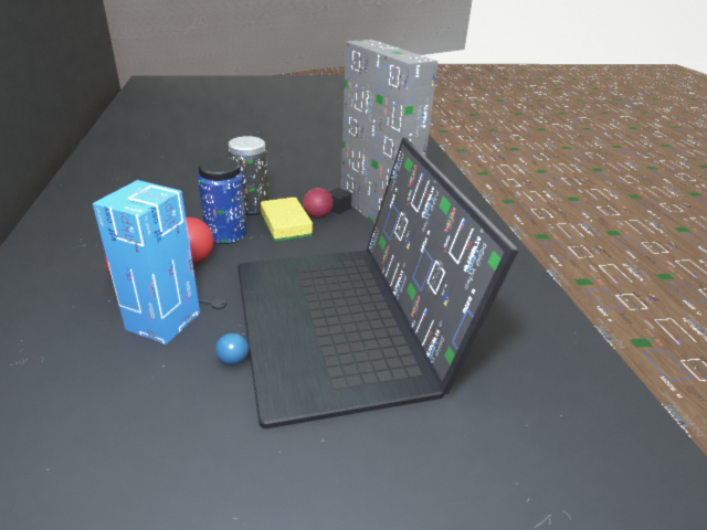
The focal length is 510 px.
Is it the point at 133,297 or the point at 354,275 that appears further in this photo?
the point at 354,275

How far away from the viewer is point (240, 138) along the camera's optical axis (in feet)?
3.06

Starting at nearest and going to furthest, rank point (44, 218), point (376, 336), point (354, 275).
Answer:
point (376, 336), point (354, 275), point (44, 218)

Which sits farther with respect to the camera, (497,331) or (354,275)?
(354,275)

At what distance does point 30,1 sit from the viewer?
44.04 inches

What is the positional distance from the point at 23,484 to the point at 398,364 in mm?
413

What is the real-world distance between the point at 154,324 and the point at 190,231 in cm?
18.1

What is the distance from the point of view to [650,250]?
2.23 meters

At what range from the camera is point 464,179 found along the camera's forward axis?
115.5cm

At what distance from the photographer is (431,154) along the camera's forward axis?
1.28 metres

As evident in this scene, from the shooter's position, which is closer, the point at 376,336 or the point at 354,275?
the point at 376,336

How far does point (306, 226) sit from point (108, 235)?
36.5cm

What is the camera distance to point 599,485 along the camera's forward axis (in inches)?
20.62

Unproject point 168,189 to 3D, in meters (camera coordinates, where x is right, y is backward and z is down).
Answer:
(-0.225, -0.616, -0.092)

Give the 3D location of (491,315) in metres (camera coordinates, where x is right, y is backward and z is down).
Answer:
(0.200, -0.748, 0.073)

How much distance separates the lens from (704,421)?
1447 millimetres

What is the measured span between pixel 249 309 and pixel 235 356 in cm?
10.8

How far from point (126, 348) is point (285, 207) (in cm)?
39.6

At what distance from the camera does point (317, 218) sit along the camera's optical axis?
961mm

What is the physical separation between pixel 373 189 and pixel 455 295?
38.8 cm

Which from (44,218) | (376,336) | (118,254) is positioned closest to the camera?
(118,254)

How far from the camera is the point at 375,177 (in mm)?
917

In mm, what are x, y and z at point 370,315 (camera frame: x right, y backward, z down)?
(24, -714, 70)
